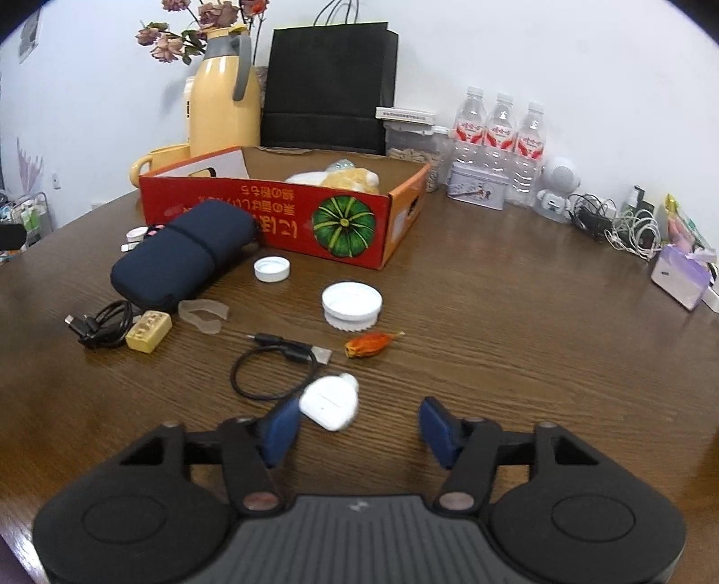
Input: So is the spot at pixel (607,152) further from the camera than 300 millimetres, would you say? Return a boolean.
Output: true
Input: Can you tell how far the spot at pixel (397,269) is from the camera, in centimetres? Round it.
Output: 31 centimetres
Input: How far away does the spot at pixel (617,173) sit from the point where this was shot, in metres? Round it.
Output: 0.52 metres
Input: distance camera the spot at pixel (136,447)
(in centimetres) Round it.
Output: 7 centimetres
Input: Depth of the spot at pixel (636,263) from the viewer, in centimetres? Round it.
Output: 45 centimetres
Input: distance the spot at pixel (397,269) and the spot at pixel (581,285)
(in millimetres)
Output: 231 millimetres
